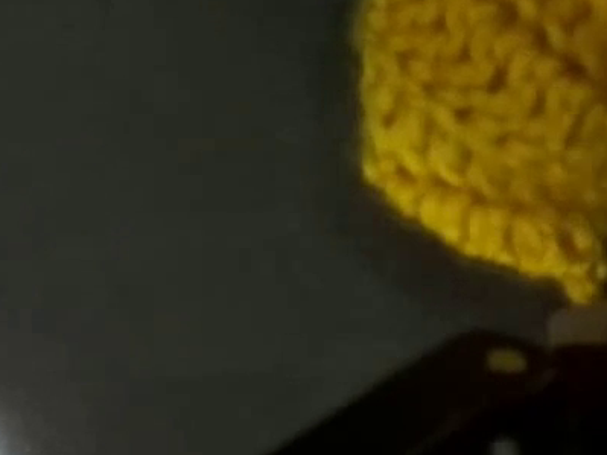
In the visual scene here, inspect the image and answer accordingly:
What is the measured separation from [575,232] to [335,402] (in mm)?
72

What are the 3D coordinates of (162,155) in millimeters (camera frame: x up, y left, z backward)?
(13, 24, -203)

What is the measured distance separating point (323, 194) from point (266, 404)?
0.138 feet

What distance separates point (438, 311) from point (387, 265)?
0.041 feet

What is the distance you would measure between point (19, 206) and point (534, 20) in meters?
0.104

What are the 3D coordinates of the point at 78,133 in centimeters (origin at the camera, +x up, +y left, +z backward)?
(1.7, 3.8, -20.4)

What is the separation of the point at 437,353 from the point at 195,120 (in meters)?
0.090

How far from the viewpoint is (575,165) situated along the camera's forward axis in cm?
15.0

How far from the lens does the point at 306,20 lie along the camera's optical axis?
7.50 inches

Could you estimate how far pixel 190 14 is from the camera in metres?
0.194

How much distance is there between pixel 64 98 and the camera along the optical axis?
0.666ft

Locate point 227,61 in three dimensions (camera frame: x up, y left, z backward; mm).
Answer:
(29, 13, -195)

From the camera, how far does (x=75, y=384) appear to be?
219 mm

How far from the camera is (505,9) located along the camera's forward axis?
0.153 m

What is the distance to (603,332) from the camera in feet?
0.434

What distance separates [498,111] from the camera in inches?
6.11

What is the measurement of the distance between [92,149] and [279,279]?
4.0cm

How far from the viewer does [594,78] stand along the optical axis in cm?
14.7
